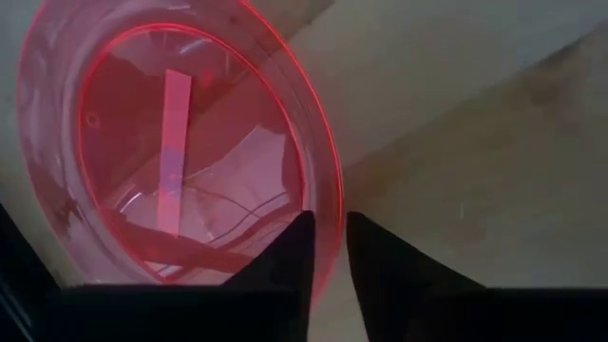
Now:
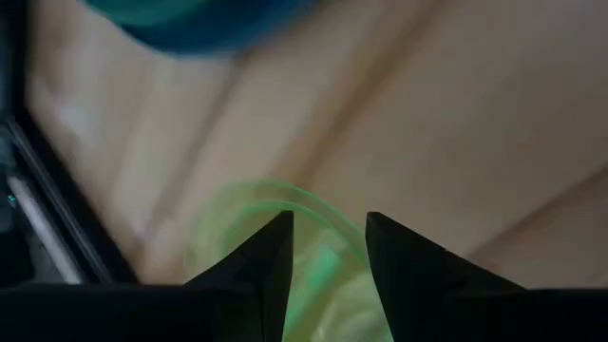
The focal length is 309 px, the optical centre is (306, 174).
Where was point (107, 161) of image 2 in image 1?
out of view
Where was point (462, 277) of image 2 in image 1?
on the gripper
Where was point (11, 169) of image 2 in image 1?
out of view
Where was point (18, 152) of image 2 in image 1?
out of view
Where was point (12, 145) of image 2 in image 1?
out of view
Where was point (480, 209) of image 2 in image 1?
out of view
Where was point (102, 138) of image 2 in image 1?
out of view
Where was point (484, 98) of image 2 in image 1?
out of view
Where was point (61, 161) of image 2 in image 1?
out of view
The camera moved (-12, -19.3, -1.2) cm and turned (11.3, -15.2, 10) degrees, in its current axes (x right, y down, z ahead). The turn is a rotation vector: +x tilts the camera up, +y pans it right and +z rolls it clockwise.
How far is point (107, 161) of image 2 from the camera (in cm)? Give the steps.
Match in image 1: out of view, so can't triangulate
Depth by eye ~ 26.0 cm
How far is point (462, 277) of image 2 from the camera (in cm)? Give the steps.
Match in image 1: it moves with the camera, so can't triangulate
Depth by eye ~ 6.1 cm
